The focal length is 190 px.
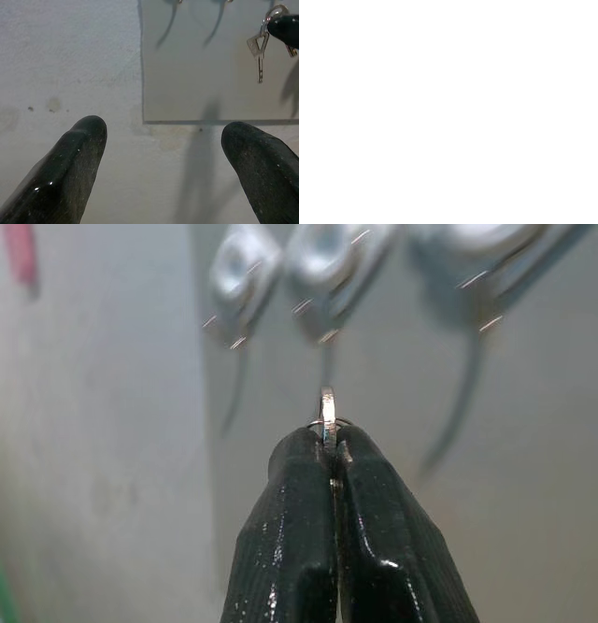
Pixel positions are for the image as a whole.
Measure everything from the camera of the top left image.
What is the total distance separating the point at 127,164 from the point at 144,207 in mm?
98

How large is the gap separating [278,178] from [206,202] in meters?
0.327

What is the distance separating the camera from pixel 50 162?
0.203 feet

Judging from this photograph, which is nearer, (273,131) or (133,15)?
(133,15)

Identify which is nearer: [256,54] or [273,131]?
[256,54]

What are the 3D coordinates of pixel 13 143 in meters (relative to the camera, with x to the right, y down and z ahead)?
(-0.238, 0.055, 0.326)

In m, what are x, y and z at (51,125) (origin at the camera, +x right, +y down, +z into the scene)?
(-0.165, 0.024, 0.313)

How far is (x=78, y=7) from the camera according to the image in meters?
0.255

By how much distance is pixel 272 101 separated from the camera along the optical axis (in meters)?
0.281

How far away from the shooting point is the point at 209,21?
0.253 metres

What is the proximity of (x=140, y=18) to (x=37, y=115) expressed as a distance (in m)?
0.222

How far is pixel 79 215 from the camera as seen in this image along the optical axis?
0.239 feet

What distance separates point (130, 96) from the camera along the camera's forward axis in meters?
0.291

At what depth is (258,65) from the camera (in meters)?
0.265

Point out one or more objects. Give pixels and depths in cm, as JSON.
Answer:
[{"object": "small silver key", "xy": [258, 50], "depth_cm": 26.0}]

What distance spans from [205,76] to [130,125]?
0.449 feet

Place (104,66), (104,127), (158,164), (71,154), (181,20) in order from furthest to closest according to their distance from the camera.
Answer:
(158,164)
(104,66)
(181,20)
(104,127)
(71,154)

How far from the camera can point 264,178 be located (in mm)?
68
